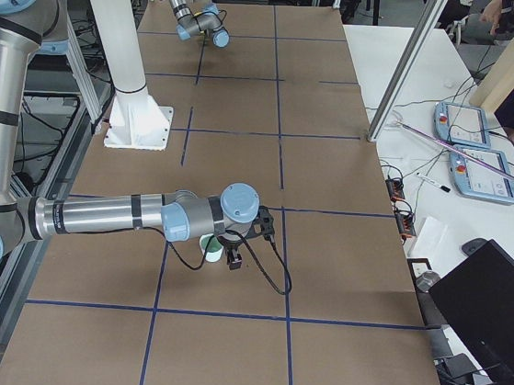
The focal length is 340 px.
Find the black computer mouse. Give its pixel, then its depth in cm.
(468, 248), 122.8 cm
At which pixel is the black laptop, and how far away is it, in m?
(474, 302), 0.841 m
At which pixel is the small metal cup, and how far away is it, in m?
(426, 280), 1.088 m
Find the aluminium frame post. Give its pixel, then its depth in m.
(403, 78), 1.185 m
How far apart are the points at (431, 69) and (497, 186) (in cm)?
90.5
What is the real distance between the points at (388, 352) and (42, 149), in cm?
244.5
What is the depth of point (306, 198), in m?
1.269
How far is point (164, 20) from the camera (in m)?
2.036
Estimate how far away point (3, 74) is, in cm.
54.3
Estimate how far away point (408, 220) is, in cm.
127.7
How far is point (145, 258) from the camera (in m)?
1.122
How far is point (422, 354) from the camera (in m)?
0.952
